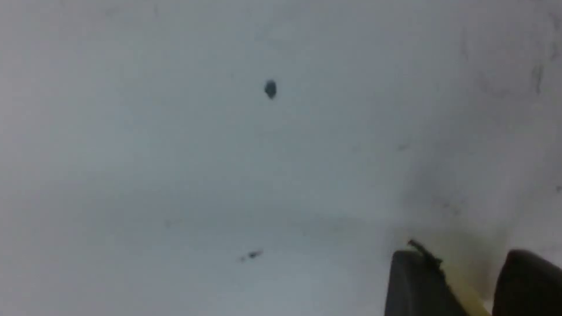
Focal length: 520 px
the surface at x=99, y=223 depth estimate:
151mm
the surface at x=191, y=59 depth estimate:
131mm
the surface at x=327, y=80 depth estimate:
125mm
the surface at x=542, y=113 depth estimate:
117mm
